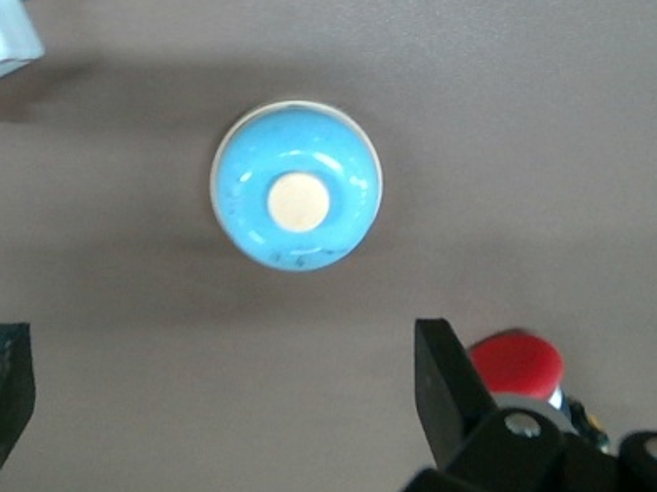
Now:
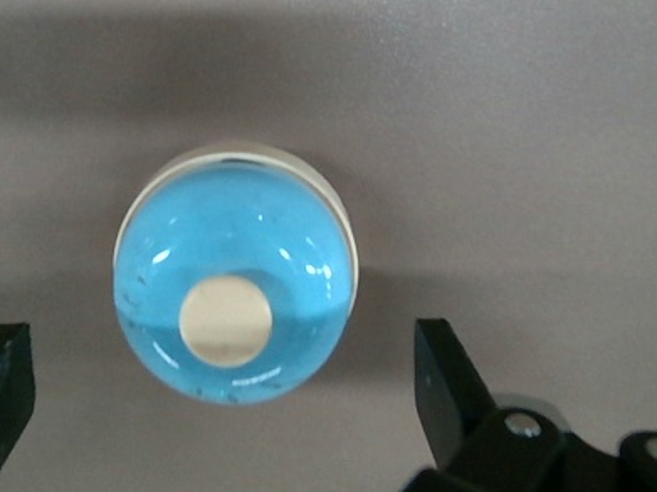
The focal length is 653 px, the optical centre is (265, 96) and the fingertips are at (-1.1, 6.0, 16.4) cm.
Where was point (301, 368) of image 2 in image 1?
[347, 240]
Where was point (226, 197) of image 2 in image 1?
[294, 125]
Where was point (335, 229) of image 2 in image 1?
[369, 158]
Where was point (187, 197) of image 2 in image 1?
[267, 125]
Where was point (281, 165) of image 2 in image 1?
[331, 111]
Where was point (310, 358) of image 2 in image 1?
[352, 234]
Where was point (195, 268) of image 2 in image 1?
[276, 170]
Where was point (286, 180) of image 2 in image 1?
[336, 119]
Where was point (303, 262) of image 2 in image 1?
[349, 173]
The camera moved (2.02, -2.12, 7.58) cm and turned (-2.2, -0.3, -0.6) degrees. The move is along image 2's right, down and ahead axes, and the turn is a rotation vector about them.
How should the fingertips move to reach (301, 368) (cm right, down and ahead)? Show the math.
In image 1: (347, 240)
Lens distortion: small
With the camera's turn undone = (347, 240) rotated by (2.2, 0.3, 0.6) degrees = (348, 215)
Shift in y = 215 - 368 = -153 px
Pixels from centre = 215 - 96 = 119 px
Depth = (focal length × move down - pixels from centre × move ahead) / shift = (653 × (-2.12) - 119 × 7.58) / (-153) = (-1384.36 - 902.02) / (-153) = -2286.38 / (-153) = 14.9 cm
Right of the camera = (x - centre x) × depth / focal length = (301 - 265) × 14.9 / 653 = 0.8 cm
Down from the camera = (y - centre y) × depth / focal length = (368 - 96) × 14.9 / 653 = 6.2 cm
Offset = (right, down, depth) - fingertips = (0.8, 6.2, 14.9) - (-1.1, 6.0, 16.4) = (1.9, 0.2, -1.5) cm
Would closing now pinch that exact spot? yes
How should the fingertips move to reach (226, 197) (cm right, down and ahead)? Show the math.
In image 1: (294, 125)
Lens distortion: small
With the camera's turn undone = (294, 125) rotated by (2.2, 0.3, 0.6) degrees = (297, 100)
Shift in y = 100 - 197 = -97 px
Pixels from centre = 100 - 96 = 4 px
Depth = (focal length × move down - pixels from centre × move ahead) / shift = (653 × (-2.12) - 4 × 7.58) / (-97) = (-1384.36 - 30.32) / (-97) = -1414.68 / (-97) = 14.6 cm
Right of the camera = (x - centre x) × depth / focal length = (226 - 265) × 14.6 / 653 = -0.9 cm
Down from the camera = (y - centre y) × depth / focal length = (197 - 96) × 14.6 / 653 = 2.3 cm
Offset = (right, down, depth) - fingertips = (-0.9, 2.3, 14.6) - (-1.1, 6.0, 16.4) = (0.2, -3.7, -1.8) cm
Would closing now pinch that exact spot? no
